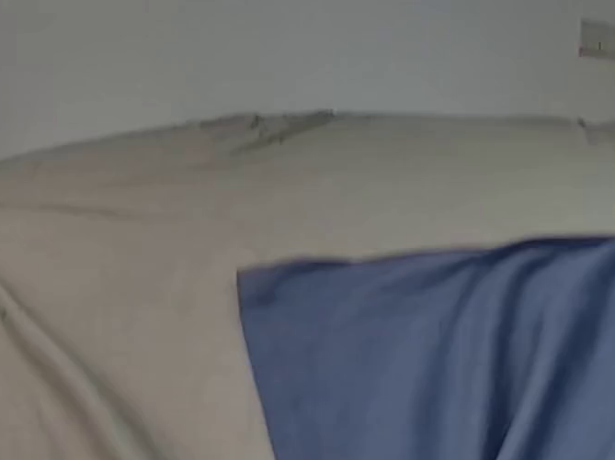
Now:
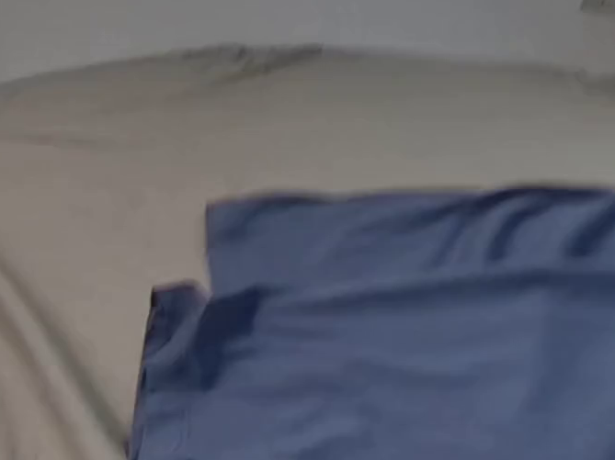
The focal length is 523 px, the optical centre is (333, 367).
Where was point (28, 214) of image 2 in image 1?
[67, 281]
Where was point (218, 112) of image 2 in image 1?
[238, 182]
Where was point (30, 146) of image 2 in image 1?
[61, 215]
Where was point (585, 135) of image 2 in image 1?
[583, 186]
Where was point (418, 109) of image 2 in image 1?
[425, 172]
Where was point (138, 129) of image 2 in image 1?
[164, 199]
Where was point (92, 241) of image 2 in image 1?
[131, 307]
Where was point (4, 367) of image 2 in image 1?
[57, 423]
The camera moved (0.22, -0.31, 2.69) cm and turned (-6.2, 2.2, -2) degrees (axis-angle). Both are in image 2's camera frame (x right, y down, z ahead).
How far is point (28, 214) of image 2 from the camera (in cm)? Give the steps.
Match in image 1: (67, 281)
Lens distortion: too large to triangulate
Depth by eye ≈ 33.3 cm
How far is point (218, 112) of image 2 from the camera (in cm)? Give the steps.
Match in image 1: (238, 182)
Lens distortion: too large to triangulate
Depth by eye ≈ 47.9 cm
